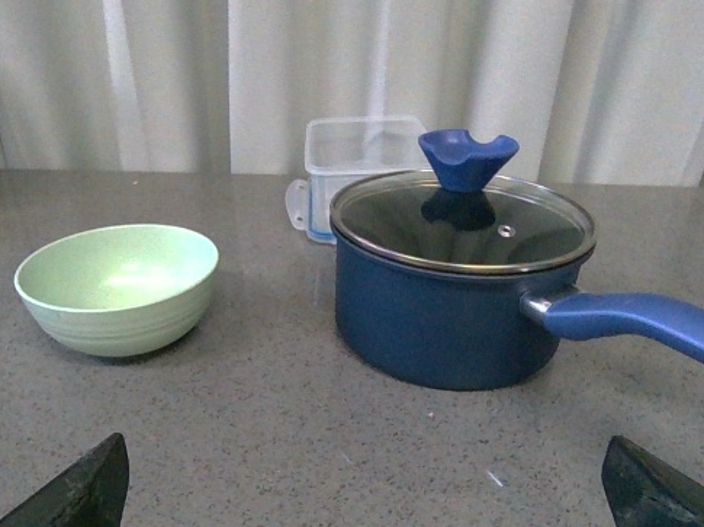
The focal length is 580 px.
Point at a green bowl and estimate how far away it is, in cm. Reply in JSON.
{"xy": [113, 291], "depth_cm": 43.8}
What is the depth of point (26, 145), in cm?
73.6
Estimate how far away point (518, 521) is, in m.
0.270
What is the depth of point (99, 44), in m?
0.676
